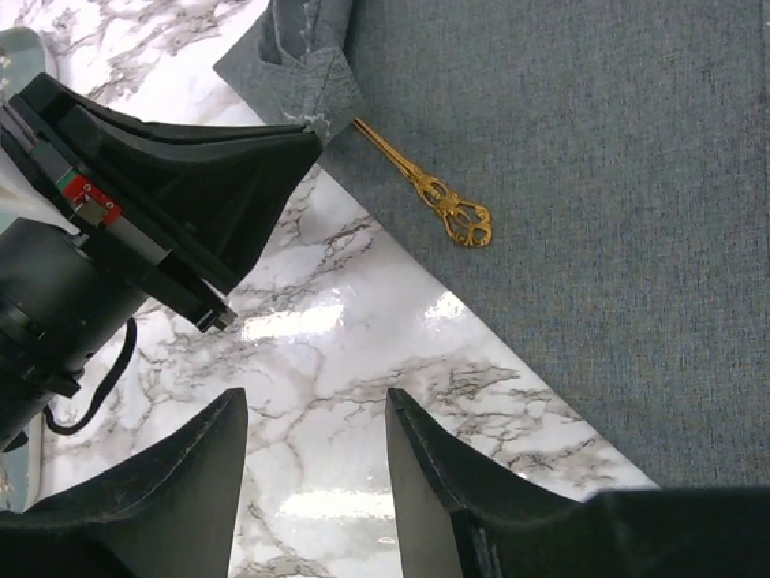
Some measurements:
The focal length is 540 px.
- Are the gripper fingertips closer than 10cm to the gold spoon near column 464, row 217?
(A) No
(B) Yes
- A
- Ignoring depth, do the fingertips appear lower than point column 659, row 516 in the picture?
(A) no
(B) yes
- A
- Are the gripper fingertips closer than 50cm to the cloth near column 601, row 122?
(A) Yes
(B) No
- A
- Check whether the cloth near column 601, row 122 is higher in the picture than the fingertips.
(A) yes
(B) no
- A
